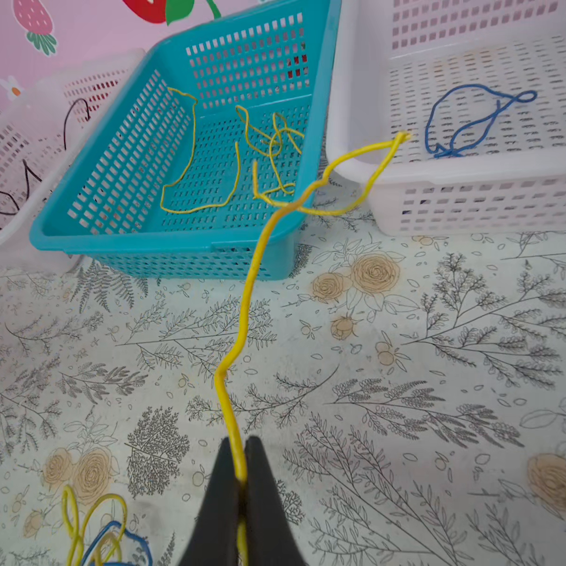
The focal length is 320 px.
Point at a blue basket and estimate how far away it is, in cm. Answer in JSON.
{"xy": [255, 60], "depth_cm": 42.8}
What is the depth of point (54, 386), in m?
0.33
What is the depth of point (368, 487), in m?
0.20
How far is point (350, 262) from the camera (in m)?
0.29
